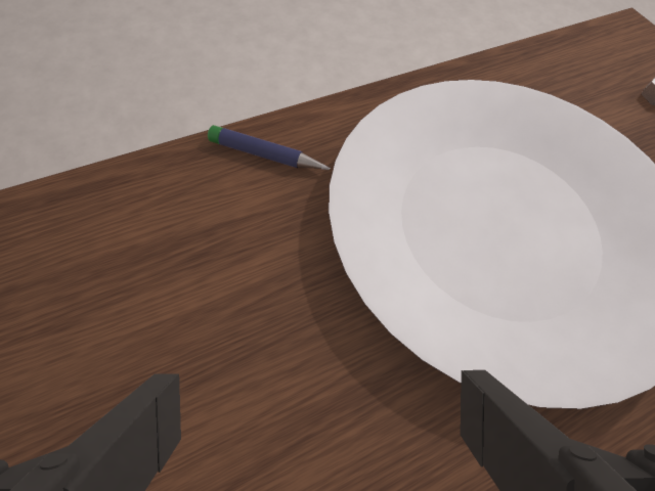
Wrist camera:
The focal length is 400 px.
I'd like the distance from the camera to the plate at pixel <504, 238>. (Unit: cm) A rough figure will do. Tell me briefly.
It's 28 centimetres away.
Where along the depth axis is the marker at pixel <262, 148>, counting from the camera, in cm? A rough figure will do. Tell me briefly.
Roughly 30 centimetres.
Along the viewing direction, how far away is the spot at <6, 80>, in cm? A rough figure will do. Tell me briefly.
The spot at <6, 80> sits about 126 centimetres away.
Estimate how far from the lens the spot at <101, 196> is. (Unit: cm) A rough figure will do. Tell me briefly.
Estimated at 28 centimetres.
please estimate depth for the spot at <262, 64>
(Unit: cm) A rough figure will do. Tell me briefly.
The depth is 137 centimetres.
